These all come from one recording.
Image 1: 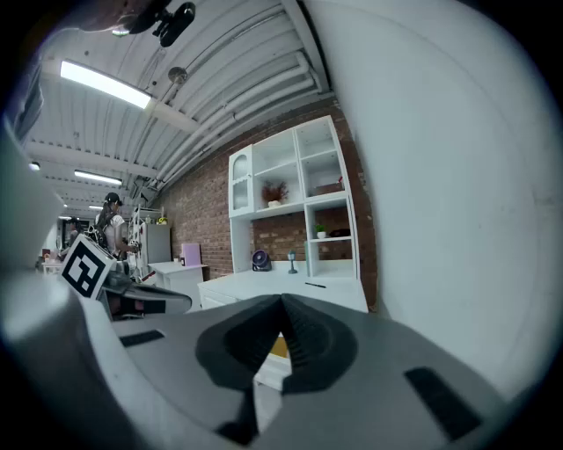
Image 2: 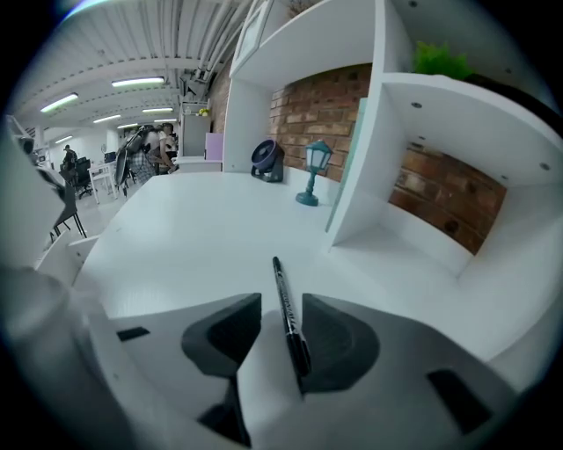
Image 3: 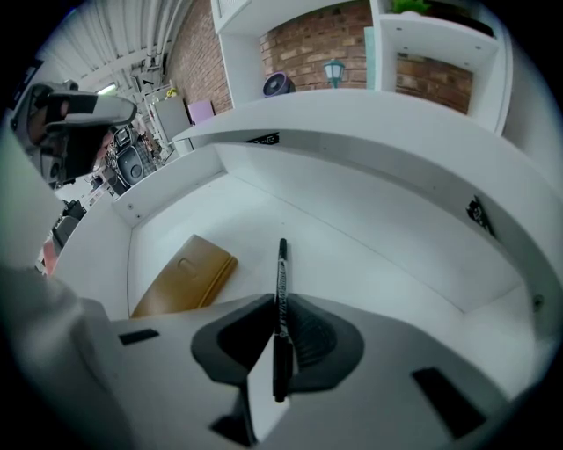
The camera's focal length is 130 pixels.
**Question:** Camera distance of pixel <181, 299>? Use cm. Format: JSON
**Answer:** {"estimate_cm": 9.7}

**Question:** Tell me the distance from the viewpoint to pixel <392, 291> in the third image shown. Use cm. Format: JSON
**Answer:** {"estimate_cm": 9.6}

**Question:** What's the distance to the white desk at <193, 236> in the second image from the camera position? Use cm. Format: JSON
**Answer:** {"estimate_cm": 17.7}

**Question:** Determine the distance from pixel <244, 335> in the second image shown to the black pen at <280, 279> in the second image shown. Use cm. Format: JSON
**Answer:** {"estimate_cm": 6.8}

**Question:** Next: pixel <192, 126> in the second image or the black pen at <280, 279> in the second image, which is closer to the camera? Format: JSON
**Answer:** {"estimate": "black pen at <280, 279> in the second image"}

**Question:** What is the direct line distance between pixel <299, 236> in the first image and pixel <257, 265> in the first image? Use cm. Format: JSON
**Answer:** {"estimate_cm": 46.1}

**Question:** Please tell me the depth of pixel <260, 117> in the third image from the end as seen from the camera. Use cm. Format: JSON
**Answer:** {"estimate_cm": 140.9}

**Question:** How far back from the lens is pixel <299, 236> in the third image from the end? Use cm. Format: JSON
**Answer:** {"estimate_cm": 119.9}

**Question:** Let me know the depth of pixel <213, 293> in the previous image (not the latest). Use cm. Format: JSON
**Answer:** {"estimate_cm": 11.2}

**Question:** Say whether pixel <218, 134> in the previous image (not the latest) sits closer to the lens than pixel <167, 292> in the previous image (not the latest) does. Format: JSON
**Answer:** {"estimate": false}

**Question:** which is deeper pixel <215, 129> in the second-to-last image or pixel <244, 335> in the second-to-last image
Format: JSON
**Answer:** {"estimate": "pixel <215, 129> in the second-to-last image"}

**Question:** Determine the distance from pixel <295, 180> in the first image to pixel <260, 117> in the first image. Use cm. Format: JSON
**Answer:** {"estimate_cm": 110.7}

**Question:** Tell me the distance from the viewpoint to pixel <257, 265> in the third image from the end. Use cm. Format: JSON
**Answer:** {"estimate_cm": 115.3}

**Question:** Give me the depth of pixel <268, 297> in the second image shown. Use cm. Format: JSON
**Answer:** {"estimate_cm": 12.0}

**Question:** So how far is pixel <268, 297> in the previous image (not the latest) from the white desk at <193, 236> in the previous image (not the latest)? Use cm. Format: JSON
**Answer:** {"estimate_cm": 14.2}

